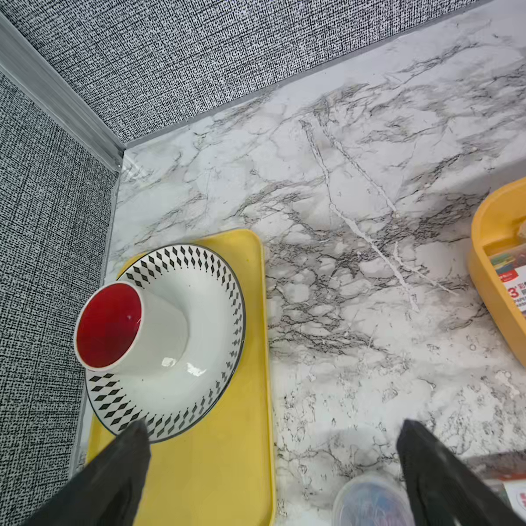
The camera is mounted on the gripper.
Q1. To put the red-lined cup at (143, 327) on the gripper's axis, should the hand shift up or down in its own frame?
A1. down

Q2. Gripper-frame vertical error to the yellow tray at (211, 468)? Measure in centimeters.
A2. down: 20.3 cm

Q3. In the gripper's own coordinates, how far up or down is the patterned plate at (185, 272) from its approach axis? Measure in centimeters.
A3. down: 8.0 cm

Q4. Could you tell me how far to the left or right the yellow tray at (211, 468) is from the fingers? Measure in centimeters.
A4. left: 5.6 cm

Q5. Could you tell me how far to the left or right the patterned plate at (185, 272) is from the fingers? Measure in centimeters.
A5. left: 10.2 cm

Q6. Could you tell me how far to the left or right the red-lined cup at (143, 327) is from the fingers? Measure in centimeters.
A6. left: 11.4 cm

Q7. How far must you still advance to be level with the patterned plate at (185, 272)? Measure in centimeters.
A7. about 25.7 cm

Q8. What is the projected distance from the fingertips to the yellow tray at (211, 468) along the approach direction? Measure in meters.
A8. about 0.110 m

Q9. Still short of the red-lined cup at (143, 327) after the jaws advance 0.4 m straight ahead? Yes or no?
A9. no

